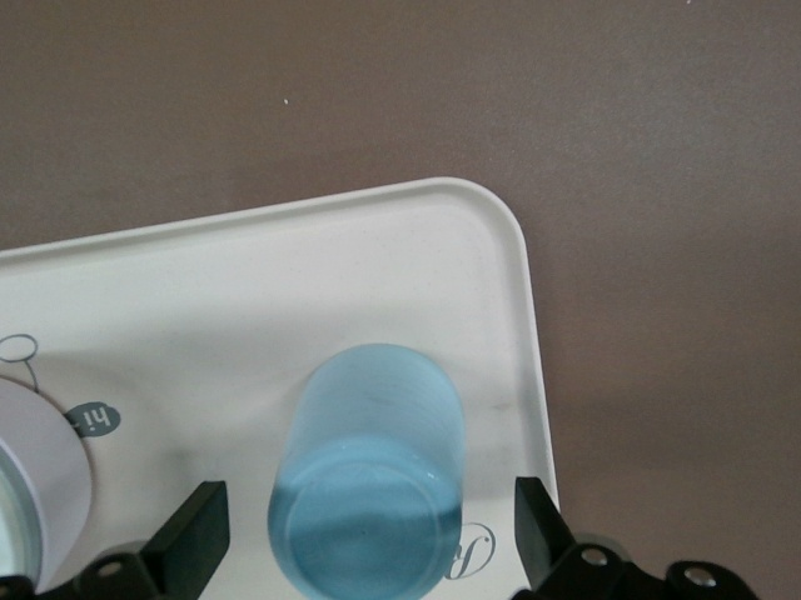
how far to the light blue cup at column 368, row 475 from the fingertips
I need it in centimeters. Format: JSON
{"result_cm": 4.2}
